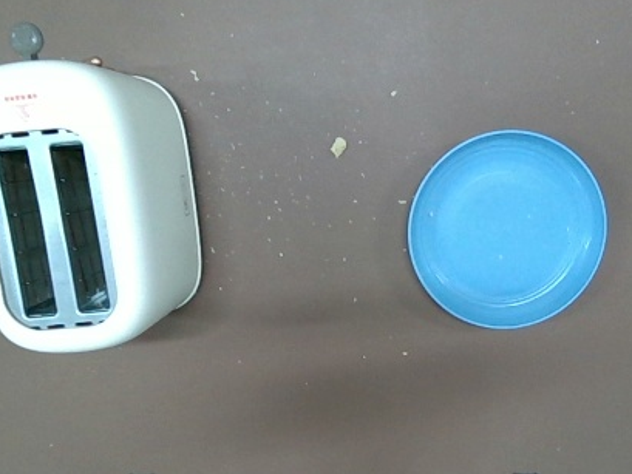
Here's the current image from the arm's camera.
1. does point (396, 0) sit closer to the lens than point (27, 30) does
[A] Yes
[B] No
[B] No
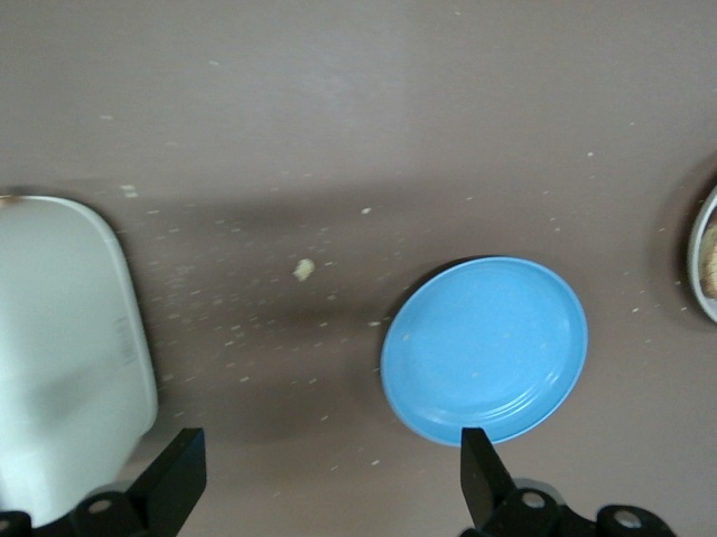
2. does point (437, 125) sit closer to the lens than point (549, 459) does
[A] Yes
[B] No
[A] Yes
